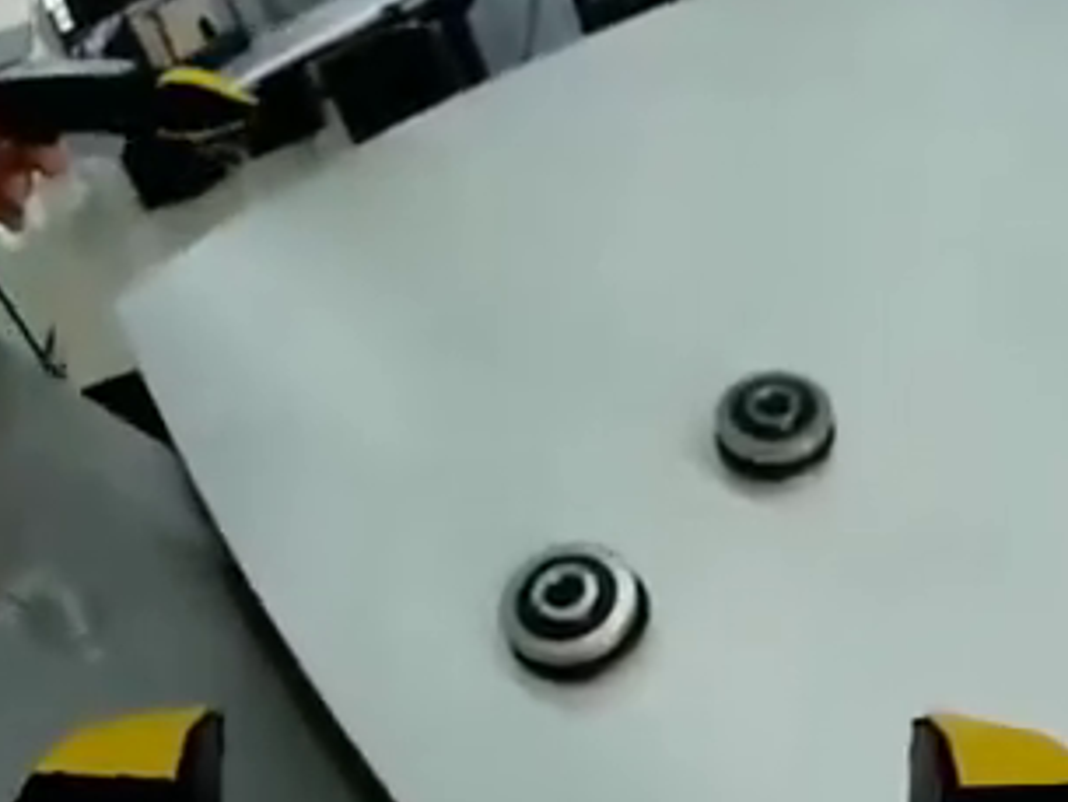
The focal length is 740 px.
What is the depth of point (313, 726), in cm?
22.1
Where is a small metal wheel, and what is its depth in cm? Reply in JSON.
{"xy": [576, 607], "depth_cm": 20.3}
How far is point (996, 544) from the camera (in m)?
0.202
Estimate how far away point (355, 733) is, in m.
0.205
